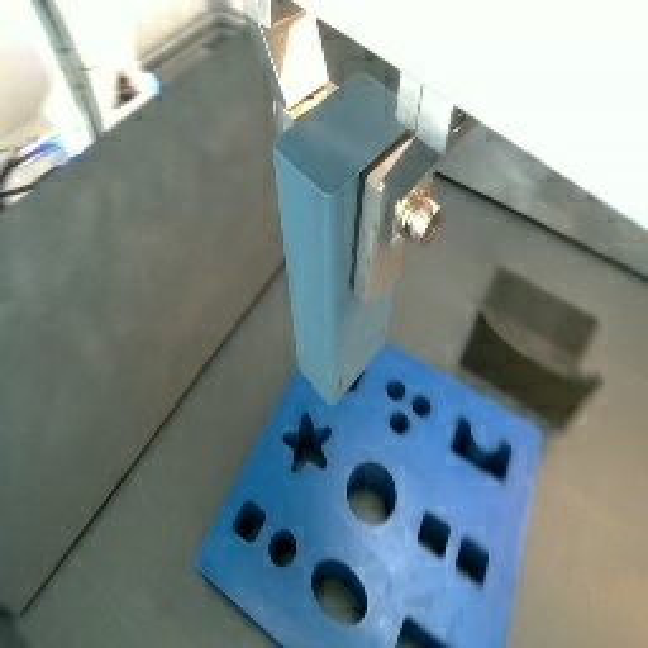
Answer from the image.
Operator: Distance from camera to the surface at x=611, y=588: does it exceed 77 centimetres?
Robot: no
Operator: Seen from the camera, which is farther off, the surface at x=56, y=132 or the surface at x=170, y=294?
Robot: the surface at x=56, y=132
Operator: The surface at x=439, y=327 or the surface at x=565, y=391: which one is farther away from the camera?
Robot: the surface at x=439, y=327
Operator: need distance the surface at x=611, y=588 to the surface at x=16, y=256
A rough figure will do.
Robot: 56 centimetres
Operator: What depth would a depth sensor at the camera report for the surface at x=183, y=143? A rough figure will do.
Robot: 44 centimetres
